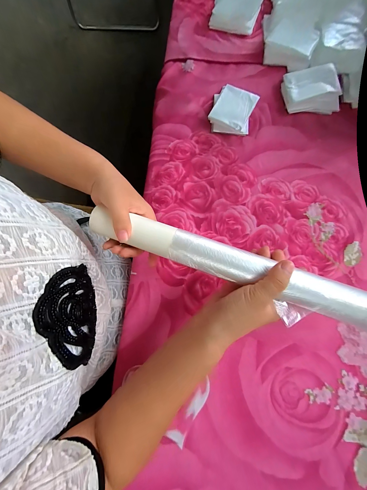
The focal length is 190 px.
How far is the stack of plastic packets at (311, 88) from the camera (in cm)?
35.1
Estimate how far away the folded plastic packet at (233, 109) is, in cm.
35.1
